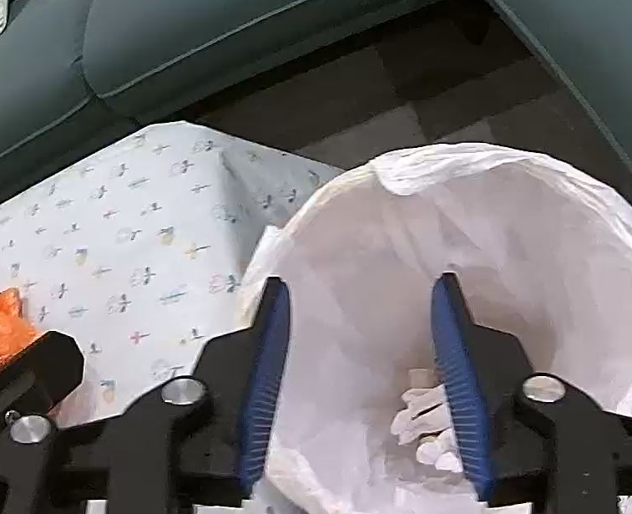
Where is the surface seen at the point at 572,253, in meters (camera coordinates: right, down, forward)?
(0.175, 0.003, 0.326)

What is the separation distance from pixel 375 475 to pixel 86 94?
769mm

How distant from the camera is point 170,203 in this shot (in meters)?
0.428

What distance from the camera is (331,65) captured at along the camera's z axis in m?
1.097

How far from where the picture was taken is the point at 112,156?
0.491 meters

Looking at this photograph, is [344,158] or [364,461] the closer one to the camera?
[364,461]

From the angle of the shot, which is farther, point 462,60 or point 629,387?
point 462,60

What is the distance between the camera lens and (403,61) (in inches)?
40.96

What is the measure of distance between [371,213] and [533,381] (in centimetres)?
28.5

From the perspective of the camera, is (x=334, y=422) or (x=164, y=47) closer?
(x=334, y=422)

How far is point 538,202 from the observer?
320 millimetres

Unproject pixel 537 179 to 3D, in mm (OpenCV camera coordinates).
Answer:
(140, -46, 304)

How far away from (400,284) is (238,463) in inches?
14.45

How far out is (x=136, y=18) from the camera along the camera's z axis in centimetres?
76.1

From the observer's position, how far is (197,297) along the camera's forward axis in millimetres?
370

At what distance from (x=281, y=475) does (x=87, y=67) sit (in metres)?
0.776

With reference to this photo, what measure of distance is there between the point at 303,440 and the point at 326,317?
0.382 ft

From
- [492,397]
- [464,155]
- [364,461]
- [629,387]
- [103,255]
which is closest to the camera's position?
[492,397]

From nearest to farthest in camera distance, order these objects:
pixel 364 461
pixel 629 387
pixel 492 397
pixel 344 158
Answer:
pixel 492 397 → pixel 629 387 → pixel 364 461 → pixel 344 158

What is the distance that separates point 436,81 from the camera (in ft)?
3.235

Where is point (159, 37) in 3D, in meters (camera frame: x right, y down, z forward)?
(-0.261, -0.346, 0.760)

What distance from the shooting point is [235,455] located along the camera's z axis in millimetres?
78

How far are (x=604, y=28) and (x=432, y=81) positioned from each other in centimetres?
56.4
